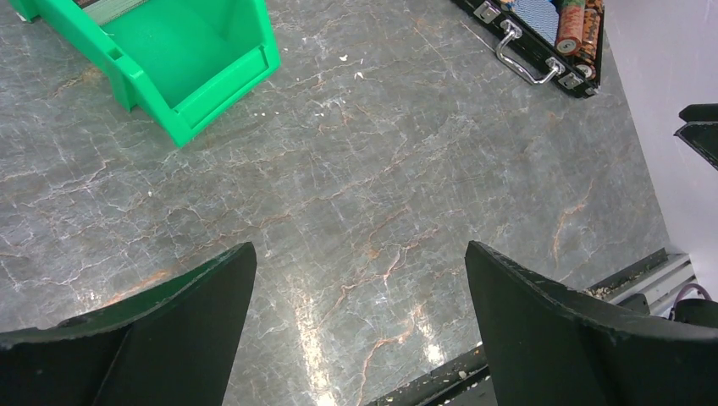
Question: Which one is less deep in the scene, the spot at pixel (575,169) or the spot at pixel (72,109)? Answer in a sentence.
Answer: Of the spot at pixel (72,109) and the spot at pixel (575,169), the one nearer the lens is the spot at pixel (72,109).

Question: Now find how far the spot at pixel (357,211) is from the spot at pixel (251,136). Use centimetres. Answer in a sentence.
Answer: The direct distance between the spot at pixel (251,136) and the spot at pixel (357,211) works out to 12.5 cm.

Question: What's the z-distance of the spot at pixel (231,96) from the camera (centimetres)? Answer in a sentence.
Answer: From the lens, the spot at pixel (231,96) is about 30.1 cm away.

Question: Compute the norm of the vector from the spot at pixel (166,118) to the spot at pixel (126,42). Use centimetres. Answer in a sentence.
Answer: The distance from the spot at pixel (166,118) to the spot at pixel (126,42) is 9.7 cm.

